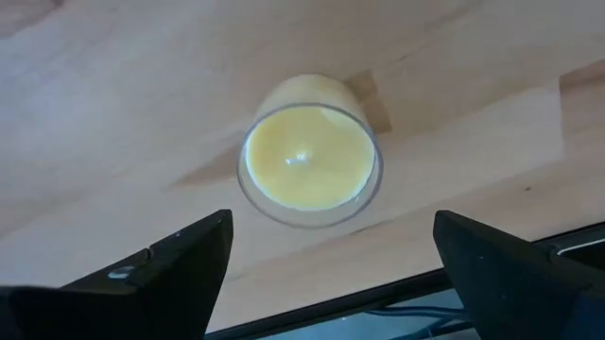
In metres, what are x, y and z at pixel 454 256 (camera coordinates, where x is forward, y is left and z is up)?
(0.091, -0.045, -0.025)

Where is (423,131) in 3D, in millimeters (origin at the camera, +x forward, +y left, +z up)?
(142, -55, 19)

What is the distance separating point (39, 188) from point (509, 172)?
0.823ft

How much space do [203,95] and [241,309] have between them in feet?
0.51

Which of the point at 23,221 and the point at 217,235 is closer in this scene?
the point at 217,235

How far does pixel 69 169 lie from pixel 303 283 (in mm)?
151

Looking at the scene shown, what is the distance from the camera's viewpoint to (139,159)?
6.15 inches

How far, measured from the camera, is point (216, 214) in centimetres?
9.8

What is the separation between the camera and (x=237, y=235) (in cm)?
18.1

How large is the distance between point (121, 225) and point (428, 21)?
0.19 m

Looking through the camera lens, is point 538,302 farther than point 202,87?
No

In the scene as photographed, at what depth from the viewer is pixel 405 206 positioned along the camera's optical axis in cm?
16.5

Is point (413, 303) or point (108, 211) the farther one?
point (413, 303)

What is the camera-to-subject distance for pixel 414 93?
0.437ft

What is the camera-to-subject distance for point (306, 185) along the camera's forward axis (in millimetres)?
119

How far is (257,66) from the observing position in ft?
0.43

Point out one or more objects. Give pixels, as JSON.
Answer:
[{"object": "yellow candle", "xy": [307, 155]}]

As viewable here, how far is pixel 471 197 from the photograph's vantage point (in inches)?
6.32
